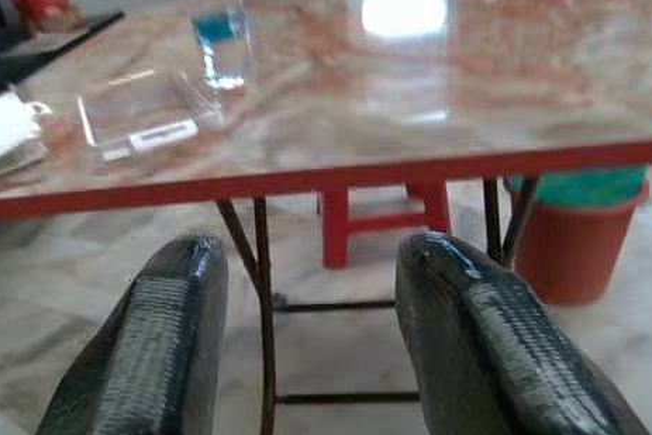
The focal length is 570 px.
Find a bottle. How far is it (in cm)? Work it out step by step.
Location: (220, 23)
Opposite edges: (193, 14), (243, 3)
Apparent size = √((243 − 193)² + (14 − 3)²) = 51 px
True size ≈ 4.7 cm
Depth = focal length × true size / apparent size = 570 × 4.7 / 51 = 52.5 cm
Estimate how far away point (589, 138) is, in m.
0.350
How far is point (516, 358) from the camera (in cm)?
6.1
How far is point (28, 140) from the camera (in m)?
0.452
